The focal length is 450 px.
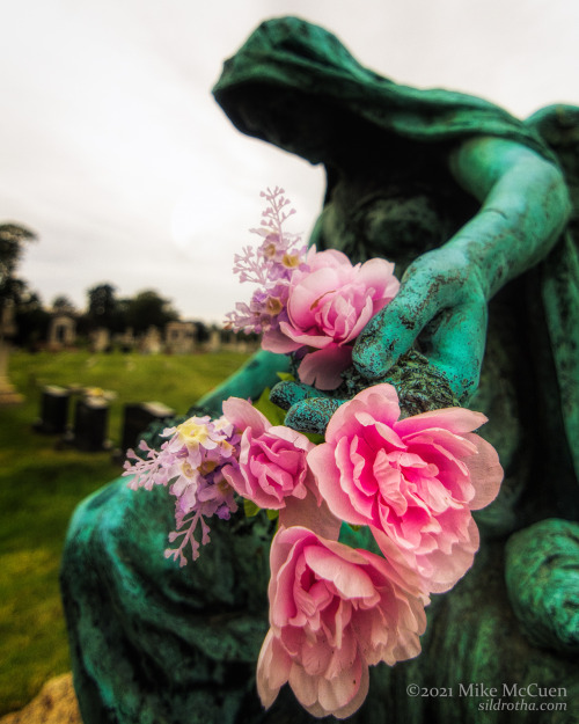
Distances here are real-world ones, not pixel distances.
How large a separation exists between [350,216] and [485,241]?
0.77 metres

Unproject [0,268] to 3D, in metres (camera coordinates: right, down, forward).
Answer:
(-21.01, -6.82, 33.06)

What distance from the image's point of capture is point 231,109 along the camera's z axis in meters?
1.55

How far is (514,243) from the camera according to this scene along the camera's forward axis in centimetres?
116

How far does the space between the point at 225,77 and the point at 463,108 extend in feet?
2.58

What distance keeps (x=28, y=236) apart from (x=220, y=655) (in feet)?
129

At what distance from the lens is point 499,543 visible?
1.42 meters

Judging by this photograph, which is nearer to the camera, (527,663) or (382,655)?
(382,655)

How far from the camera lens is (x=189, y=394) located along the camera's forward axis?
42.5ft

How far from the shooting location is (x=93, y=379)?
14.2 m

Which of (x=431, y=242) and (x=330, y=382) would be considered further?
(x=431, y=242)

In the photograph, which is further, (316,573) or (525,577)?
(525,577)

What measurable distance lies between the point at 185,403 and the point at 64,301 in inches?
2139

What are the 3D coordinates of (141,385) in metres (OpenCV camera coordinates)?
(-4.46, 0.70, 13.73)

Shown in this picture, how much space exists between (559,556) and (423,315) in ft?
2.59

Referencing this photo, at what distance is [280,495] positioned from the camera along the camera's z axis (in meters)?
0.66

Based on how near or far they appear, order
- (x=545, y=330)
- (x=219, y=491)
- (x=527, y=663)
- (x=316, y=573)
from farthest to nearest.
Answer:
(x=545, y=330) → (x=527, y=663) → (x=219, y=491) → (x=316, y=573)

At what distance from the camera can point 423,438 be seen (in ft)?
2.02

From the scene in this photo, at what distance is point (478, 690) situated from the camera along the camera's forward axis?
114 centimetres

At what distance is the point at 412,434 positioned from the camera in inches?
24.2

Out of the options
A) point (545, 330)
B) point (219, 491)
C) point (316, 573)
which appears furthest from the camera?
point (545, 330)

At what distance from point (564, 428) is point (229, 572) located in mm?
1128

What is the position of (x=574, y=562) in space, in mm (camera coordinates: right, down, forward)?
(696, 488, 1108)
